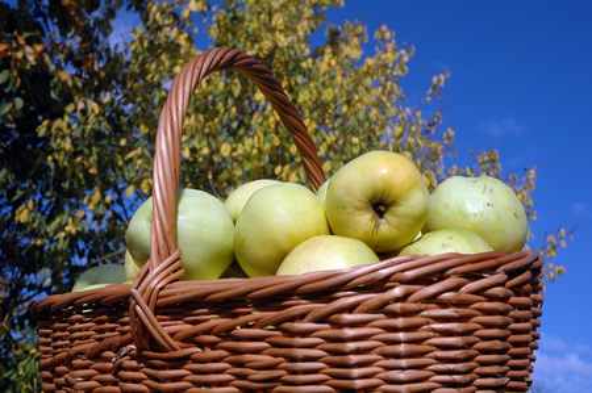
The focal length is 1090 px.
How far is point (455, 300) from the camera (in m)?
0.76
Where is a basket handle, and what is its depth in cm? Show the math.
Position in the image: (169, 179)
Endpoints: (132, 334), (250, 58)
Size in the image = √((250 − 132)² + (334 − 58)²) = 300 px
Real size ≈ 23.0 cm
Depth = focal length × real size / size in the image = 1090 × 23.0 / 300 = 83.6 cm
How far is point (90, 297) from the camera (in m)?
0.84
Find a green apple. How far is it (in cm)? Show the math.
Position in the image: (191, 234)
Endpoints: (129, 225), (233, 241)
Size in the image = √((233 − 129)² + (241 − 225)²) = 105 px
Real size ≈ 8.6 cm
Depth = focal length × real size / size in the image = 1090 × 8.6 / 105 = 89.3 cm
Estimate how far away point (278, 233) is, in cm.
86.0
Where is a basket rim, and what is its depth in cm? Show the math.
Position in the image: (299, 281)
Endpoints: (30, 309), (540, 258)
Size in the image = √((540 − 30)² + (309 − 258)²) = 513 px
Real size ≈ 35.4 cm
Depth = focal length × real size / size in the image = 1090 × 35.4 / 513 = 75.2 cm
